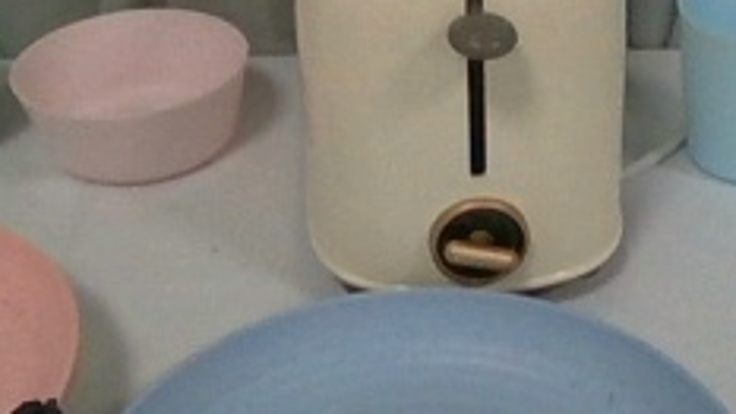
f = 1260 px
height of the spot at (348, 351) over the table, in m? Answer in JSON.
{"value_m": 0.017}
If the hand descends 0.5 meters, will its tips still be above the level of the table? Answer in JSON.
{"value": false}
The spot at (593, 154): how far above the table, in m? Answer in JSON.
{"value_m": 0.069}
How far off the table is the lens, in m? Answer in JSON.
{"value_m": 0.338}
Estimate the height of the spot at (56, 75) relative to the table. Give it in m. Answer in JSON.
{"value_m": 0.030}
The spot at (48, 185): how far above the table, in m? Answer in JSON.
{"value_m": 0.000}
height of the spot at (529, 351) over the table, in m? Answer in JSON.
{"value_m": 0.017}
